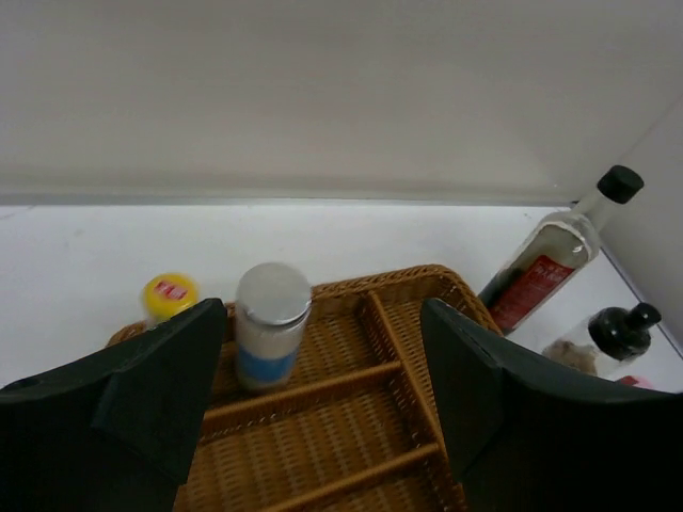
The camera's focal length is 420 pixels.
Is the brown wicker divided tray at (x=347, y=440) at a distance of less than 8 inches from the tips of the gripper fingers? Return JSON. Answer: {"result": false}
